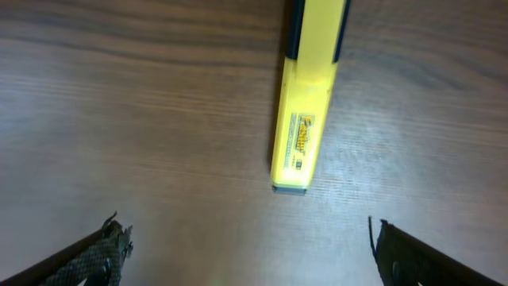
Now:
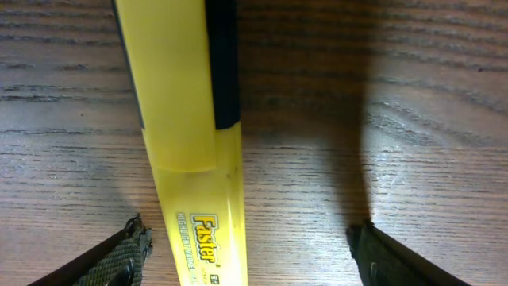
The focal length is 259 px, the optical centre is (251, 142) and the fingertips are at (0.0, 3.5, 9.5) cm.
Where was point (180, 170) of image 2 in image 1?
[305, 84]
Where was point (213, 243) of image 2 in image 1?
[306, 137]
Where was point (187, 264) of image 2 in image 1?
[286, 152]
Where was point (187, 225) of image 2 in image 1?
[295, 122]
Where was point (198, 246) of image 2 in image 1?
[296, 139]
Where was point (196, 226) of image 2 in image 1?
[300, 123]
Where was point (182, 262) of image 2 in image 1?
[283, 150]
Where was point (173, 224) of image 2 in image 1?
[287, 121]
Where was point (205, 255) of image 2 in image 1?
[298, 146]
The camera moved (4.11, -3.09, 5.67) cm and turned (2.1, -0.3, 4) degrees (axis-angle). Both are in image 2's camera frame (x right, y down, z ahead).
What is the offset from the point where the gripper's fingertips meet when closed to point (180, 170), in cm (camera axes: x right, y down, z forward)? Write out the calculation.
Same point in image 1: (305, 84)
Lens distortion: small
With the camera's turn undone = (305, 84) rotated by (-2.1, 0.3, -4) degrees = (302, 90)
Disparity in x = 302 − 180 = 122 px
Pixels from centre = 302 − 251 = 51 px
Depth = (focal length × move right − pixels from centre × move ahead) / disparity = (259 × 4.11 − 51 × 5.67) / 122 = (1064.49 − 289.17) / 122 = 775.32 / 122 = 6.4 cm
Right of the camera = (x − centre x) × depth / focal length = (180 − 251) × 6.4 / 259 = -1.8 cm
Down from the camera = (y − centre y) × depth / focal length = (170 − 142) × 6.4 / 259 = 0.7 cm
Offset = (right, down, depth) − fingertips = (-1.8, 0.7, 6.4) − (0.0, 3.5, 9.5) = (-1.8, -2.8, -3.1) cm
Between the fingers? no
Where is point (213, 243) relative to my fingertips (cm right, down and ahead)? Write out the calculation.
Same point in image 1: (306, 137)
Lens distortion: small
With the camera's turn undone = (306, 137) rotated by (-2.1, 0.3, -4) degrees = (307, 143)
Disparity in y = 143 − 243 = -100 px
Pixels from centre = 143 − 142 = 1 px
Depth = (focal length × move down − pixels from centre × move ahead) / disparity = (259 × (-3.09) − 1 × 5.67) / (-100) = (-800.31 − 5.67) / (-100) = -805.98 / (-100) = 8.1 cm
Right of the camera = (x − centre x) × depth / focal length = (213 − 251) × 8.1 / 259 = -1.2 cm
Down from the camera = (y − centre y) × depth / focal length = (243 − 142) × 8.1 / 259 = 3.2 cm
Offset = (right, down, depth) − fingertips = (-1.2, 3.2, 8.1) − (0.0, 3.5, 9.5) = (-1.2, -0.3, -1.4) cm
Between the fingers? yes
